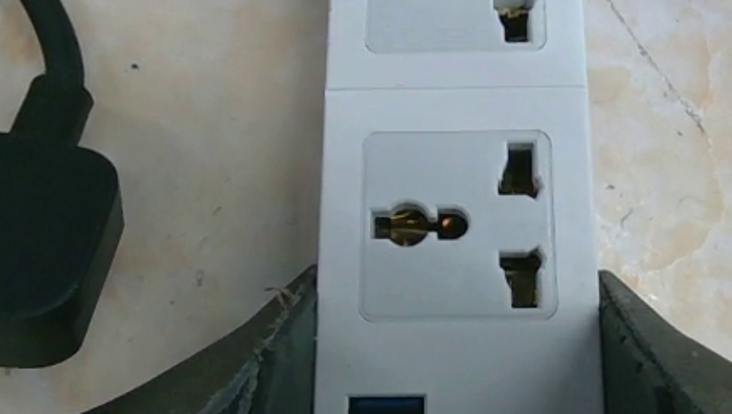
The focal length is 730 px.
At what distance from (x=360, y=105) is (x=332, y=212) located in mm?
21

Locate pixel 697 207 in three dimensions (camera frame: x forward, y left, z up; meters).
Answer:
(0.174, -0.083, 0.000)

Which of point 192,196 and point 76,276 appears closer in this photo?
point 76,276

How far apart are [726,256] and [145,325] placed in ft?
0.445

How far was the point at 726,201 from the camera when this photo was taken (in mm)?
175

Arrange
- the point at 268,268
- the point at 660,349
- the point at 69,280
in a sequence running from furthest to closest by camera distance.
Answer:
1. the point at 268,268
2. the point at 69,280
3. the point at 660,349

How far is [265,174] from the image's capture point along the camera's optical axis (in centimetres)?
16.3

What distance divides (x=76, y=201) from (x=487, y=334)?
0.235ft

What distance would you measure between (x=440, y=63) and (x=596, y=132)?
2.34 inches

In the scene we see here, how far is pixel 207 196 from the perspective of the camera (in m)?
0.161

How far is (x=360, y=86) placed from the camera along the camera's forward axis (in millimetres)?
135

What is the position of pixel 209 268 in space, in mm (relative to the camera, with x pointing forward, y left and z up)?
(158, 32, -13)

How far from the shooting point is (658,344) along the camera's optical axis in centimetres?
10.0

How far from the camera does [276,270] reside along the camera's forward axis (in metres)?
0.159

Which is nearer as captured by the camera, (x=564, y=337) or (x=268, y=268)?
(x=564, y=337)

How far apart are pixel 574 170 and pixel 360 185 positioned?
38 mm

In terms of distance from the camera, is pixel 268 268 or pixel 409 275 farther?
pixel 268 268

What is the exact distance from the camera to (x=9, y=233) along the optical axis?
0.121 metres

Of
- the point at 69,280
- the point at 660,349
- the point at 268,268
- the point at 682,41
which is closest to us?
the point at 660,349

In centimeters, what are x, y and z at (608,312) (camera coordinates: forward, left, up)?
(12.0, -4.1, -1.8)

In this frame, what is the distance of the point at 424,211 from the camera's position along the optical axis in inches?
5.10

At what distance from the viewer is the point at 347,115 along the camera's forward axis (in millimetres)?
134
